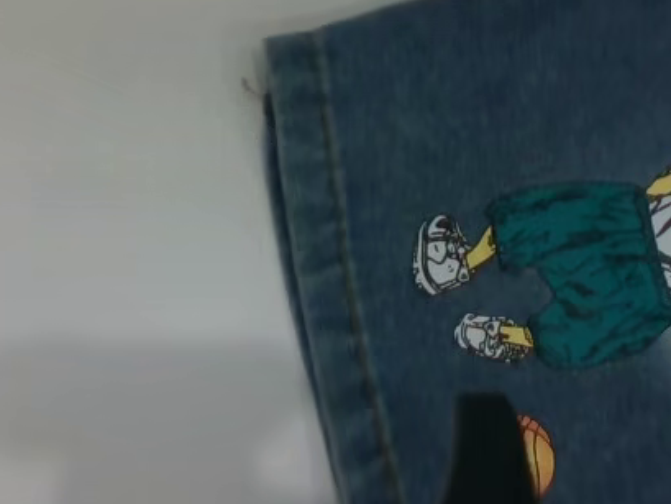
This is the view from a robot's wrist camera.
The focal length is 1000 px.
the spot at pixel (376, 343) distance from lens - 29.1 cm
range to the spot at pixel (565, 476) - 29.4 cm
distance from camera to the spot at pixel (269, 77) - 29.9 cm
the spot at pixel (95, 217) z-depth - 28.9 cm
the spot at pixel (570, 442) depth - 29.6 cm
the spot at pixel (376, 343) ↔ the spot at pixel (565, 476) distance - 6.8 cm
line length the spot at pixel (269, 77) to the spot at pixel (570, 442) - 14.0 cm
